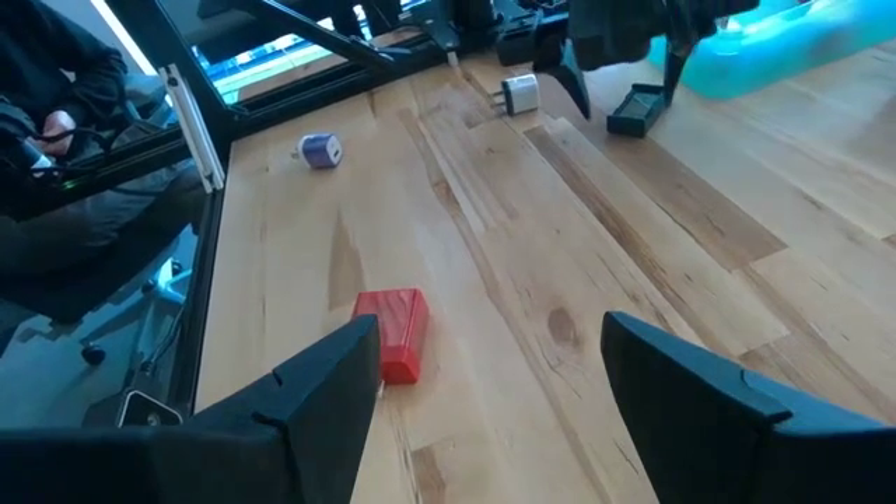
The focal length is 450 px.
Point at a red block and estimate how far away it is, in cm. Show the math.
Position in the image: (399, 308)
Edge pixels: (389, 290), (389, 384)
Size in the image = 384 - 290 = 94 px
Actual size ~ 6.1 cm
Distance = focal length * actual size / size in the image = 450 * 6.1 / 94 = 29.2 cm
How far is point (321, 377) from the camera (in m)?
0.072
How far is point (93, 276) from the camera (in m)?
1.087
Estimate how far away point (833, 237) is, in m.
0.283
